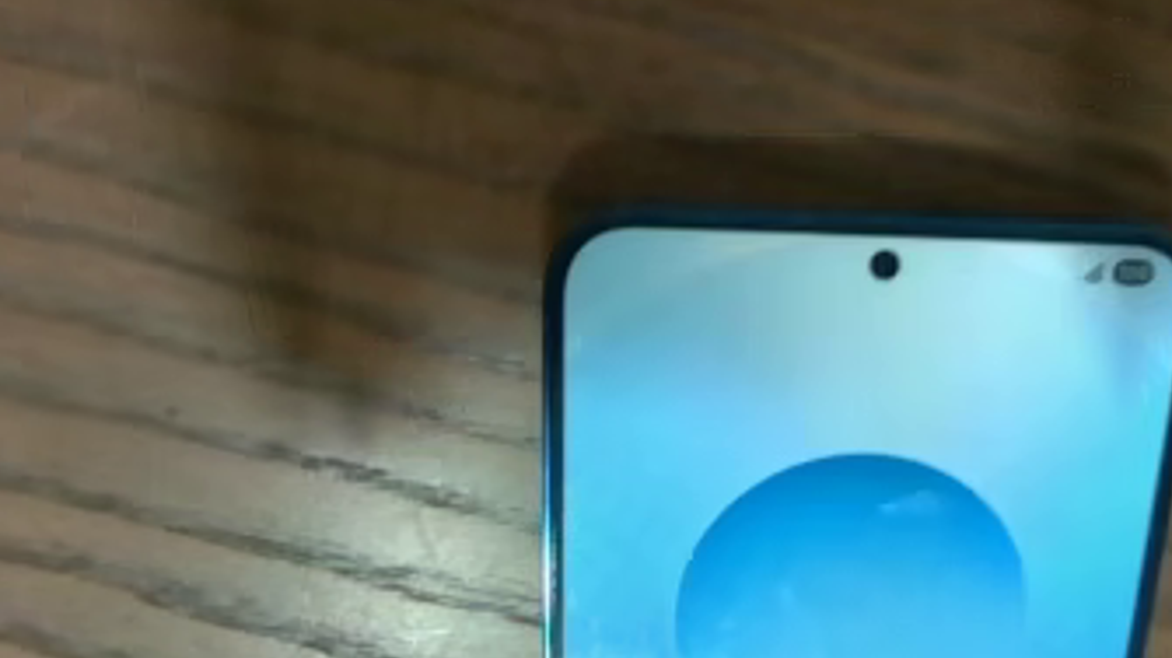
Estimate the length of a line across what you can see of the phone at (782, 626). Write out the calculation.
Physical size ≈ 7.3 cm
Endpoints: (547, 626), (1142, 626)
Size in pixels = 1142 − 547 = 595 px
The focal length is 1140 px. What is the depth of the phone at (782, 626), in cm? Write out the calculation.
Distance = focal length × physical size ÷ size in pixels = 1140 × 7.3 ÷ 595 = 14.0 cm
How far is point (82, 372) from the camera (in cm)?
13.5
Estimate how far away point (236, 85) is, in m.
0.126
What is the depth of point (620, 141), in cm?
13.0
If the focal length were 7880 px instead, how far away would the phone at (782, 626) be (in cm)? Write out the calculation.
Distance = focal length × physical size ÷ size in pixels = 7880 × 7.3 ÷ 595 = 96.7 cm
